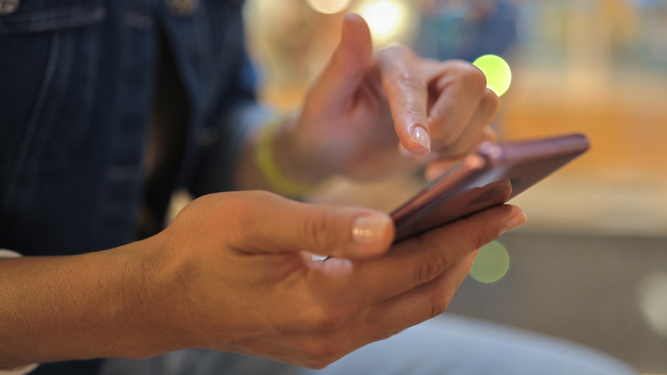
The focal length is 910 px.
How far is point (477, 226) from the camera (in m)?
0.347
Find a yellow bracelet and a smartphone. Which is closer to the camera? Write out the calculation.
Yellow bracelet: at (274, 167), depth ≈ 59.5 cm
Smartphone: at (485, 181), depth ≈ 32.9 cm
Comparison: 32.9 < 59.5
Closer to the camera: smartphone
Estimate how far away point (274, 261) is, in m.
0.335
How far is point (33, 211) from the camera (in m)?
0.493
